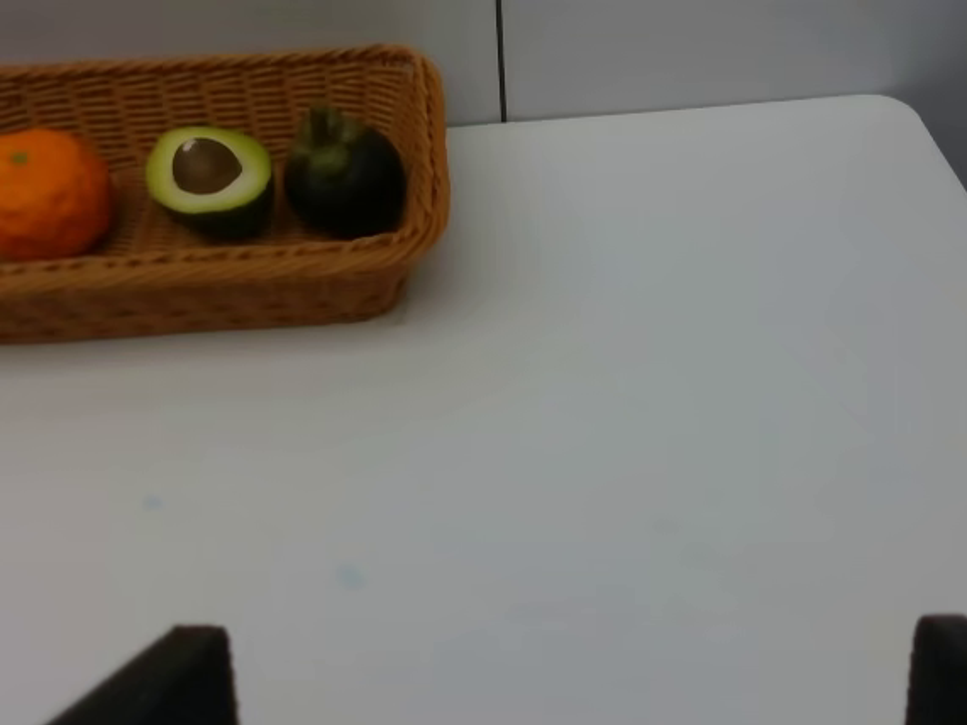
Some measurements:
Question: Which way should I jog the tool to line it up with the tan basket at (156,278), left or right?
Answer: Left

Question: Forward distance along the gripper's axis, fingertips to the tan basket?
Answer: 0.365 metres

